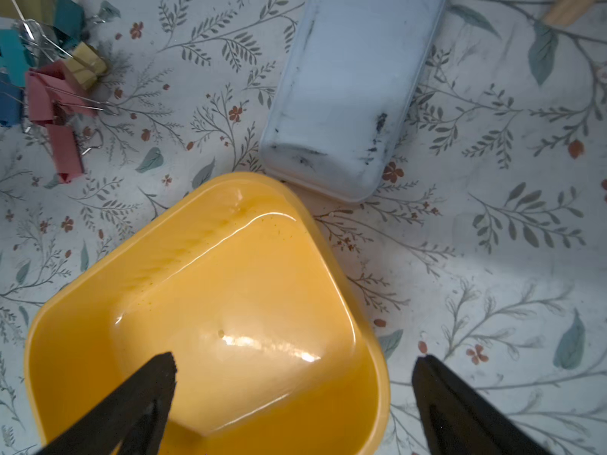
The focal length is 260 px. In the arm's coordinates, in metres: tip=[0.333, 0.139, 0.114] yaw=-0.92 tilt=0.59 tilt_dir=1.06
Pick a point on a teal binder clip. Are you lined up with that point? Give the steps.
Teal binder clip: at (68, 24)
Where the gripper would land: (332, 305)
Error right in the picture ≈ -0.266 m
Error up in the picture ≈ 0.250 m
Picture right, in the arm's axes = (cos(yaw), sin(yaw)) = (cos(-0.92), sin(-0.92)) = (0.606, -0.796)
Picture up, in the arm's axes = (-sin(yaw), cos(yaw)) = (0.796, 0.606)
Move = error right · picture right + error up · picture up = -0.266 · (0.606, -0.796) + 0.250 · (0.796, 0.606) = (0.038, 0.363) m
New position = tip + move = (0.333, 0.139) + (0.038, 0.363) = (0.371, 0.502) m
Length of the move = √(0.038² + 0.363²) = 0.365 m
Lined up (within 0.02 m)? 0.365 ≥ 0.02, so no
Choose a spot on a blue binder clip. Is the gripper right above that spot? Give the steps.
Blue binder clip: at (8, 93)
Where the gripper would land: (332, 305)
Error right in the picture ≈ -0.370 m
Error up in the picture ≈ 0.201 m
Picture right, in the arm's axes = (cos(yaw), sin(yaw)) = (cos(-0.92), sin(-0.92)) = (0.606, -0.796)
Picture up, in the arm's axes = (-sin(yaw), cos(yaw)) = (0.796, 0.606)
Move = error right · picture right + error up · picture up = -0.370 · (0.606, -0.796) + 0.201 · (0.796, 0.606) = (-0.064, 0.416) m
New position = tip + move = (0.333, 0.139) + (-0.064, 0.416) = (0.269, 0.555) m
Length of the move = √((-0.064)² + 0.416²) = 0.421 m
Lined up (within 0.02 m)? 0.421 ≥ 0.02, so no
